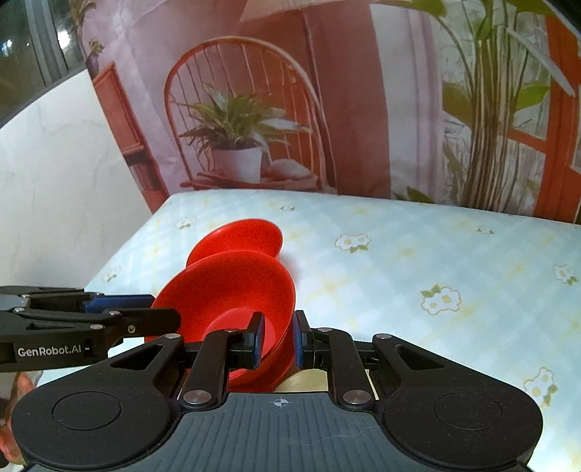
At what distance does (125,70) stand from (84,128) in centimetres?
39.8

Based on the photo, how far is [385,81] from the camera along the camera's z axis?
33.3 cm

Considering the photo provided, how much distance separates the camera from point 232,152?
580 millimetres

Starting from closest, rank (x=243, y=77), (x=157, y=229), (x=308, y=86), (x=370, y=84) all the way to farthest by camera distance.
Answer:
(x=370, y=84), (x=308, y=86), (x=243, y=77), (x=157, y=229)

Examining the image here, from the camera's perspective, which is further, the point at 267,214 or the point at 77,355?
the point at 267,214

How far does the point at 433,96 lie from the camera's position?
1.021 feet

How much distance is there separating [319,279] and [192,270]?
0.160m

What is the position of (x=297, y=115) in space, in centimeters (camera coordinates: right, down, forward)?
(3.5, -25.2, 44.9)

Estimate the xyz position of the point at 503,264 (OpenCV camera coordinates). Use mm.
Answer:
(274, 13, 247)

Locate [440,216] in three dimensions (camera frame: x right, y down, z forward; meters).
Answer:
(0.237, -0.055, 0.345)

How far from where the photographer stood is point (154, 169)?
76.1 centimetres

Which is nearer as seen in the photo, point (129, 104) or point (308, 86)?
point (308, 86)

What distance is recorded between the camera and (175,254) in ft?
1.374

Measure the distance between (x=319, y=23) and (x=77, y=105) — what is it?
3.029ft

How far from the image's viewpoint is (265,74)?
414 mm

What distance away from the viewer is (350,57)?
1.081 ft

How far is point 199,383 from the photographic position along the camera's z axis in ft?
0.201

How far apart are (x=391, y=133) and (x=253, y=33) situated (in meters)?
0.299

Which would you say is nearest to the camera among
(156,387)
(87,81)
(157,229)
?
(156,387)

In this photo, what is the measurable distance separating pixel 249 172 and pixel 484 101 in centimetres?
49.7

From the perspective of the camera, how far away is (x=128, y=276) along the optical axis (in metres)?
0.405

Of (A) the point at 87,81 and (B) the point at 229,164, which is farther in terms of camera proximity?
(A) the point at 87,81

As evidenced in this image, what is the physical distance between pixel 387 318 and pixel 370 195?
12.54 inches
